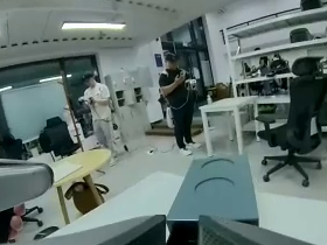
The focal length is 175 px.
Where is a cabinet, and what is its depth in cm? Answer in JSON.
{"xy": [215, 184], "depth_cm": 34.3}
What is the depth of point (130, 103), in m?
4.478
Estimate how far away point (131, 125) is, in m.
4.497
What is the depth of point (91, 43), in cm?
405.6
